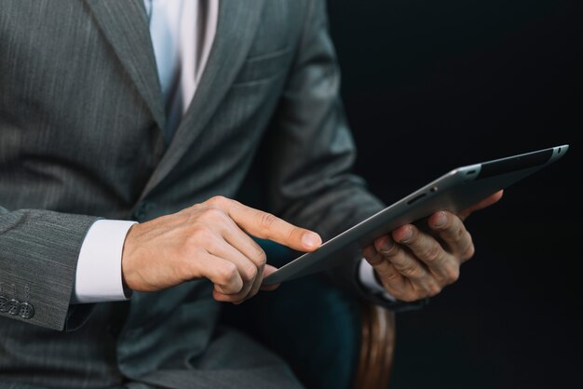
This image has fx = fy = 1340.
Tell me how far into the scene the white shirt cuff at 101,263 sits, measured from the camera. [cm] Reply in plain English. In camera coordinates, the white shirt cuff at 101,263 has a depth of 117.0 centimetres.
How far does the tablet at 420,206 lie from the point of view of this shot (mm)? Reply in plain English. From where the picture was taken, the tablet at 420,206 is about 1092 millimetres away.
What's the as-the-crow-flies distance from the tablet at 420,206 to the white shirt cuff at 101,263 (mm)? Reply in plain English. From the tablet at 420,206 to the white shirt cuff at 101,263 it is 286 millimetres.
